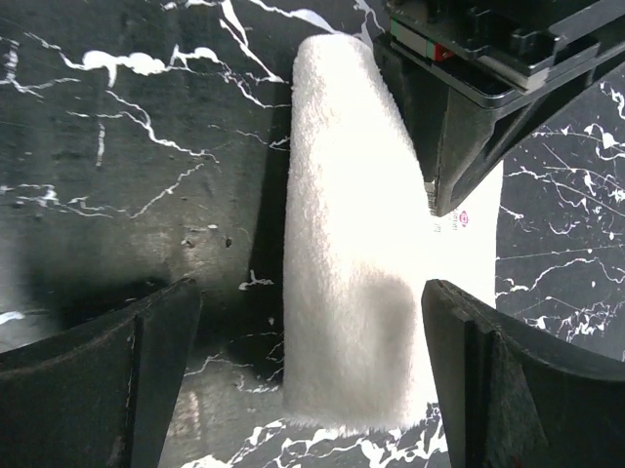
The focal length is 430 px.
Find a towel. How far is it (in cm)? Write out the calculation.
Location: (365, 253)
Edges: (359, 433), (374, 61)
Size in the image = √((374 - 359)² + (433 - 61)²) = 372 px
True size ≈ 15.3 cm
Distance from the camera = focal length × true size / size in the image = 430 × 15.3 / 372 = 17.7 cm
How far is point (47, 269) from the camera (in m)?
0.15
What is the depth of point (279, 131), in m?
0.20
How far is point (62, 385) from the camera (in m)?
0.07
